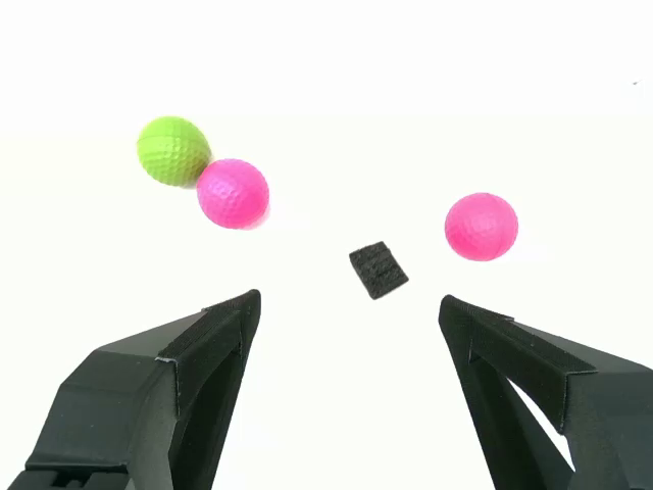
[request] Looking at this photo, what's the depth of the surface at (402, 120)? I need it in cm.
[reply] 28.9
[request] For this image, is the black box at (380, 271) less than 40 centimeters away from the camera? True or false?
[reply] True
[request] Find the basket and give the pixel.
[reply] Basket not found
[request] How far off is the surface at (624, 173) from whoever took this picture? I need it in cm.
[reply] 30.3
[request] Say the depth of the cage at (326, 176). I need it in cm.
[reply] Cage not found
